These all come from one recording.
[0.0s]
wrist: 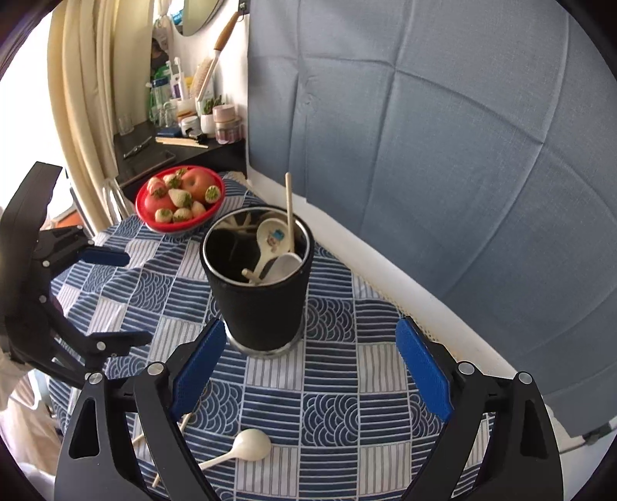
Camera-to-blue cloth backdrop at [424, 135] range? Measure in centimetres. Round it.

25

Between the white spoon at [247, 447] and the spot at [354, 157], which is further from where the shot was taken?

spot at [354, 157]

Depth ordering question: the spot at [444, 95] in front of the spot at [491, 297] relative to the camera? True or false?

True

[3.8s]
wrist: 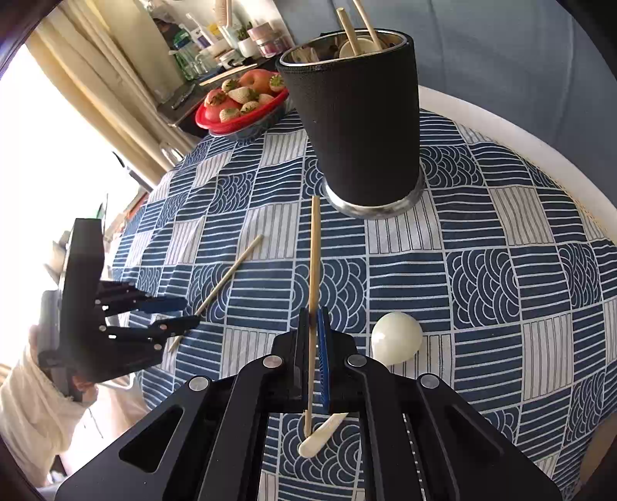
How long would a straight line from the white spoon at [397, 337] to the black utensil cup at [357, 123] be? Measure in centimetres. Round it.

16

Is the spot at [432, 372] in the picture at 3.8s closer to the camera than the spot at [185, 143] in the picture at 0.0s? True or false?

True

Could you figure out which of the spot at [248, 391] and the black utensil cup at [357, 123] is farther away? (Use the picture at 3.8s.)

black utensil cup at [357, 123]

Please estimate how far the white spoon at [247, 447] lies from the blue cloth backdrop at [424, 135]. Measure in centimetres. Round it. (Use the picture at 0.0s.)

44

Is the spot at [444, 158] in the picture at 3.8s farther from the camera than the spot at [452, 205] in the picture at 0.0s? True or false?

False

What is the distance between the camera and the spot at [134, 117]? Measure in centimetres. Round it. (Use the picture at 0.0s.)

70

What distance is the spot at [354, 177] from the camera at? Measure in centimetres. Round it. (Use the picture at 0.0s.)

38

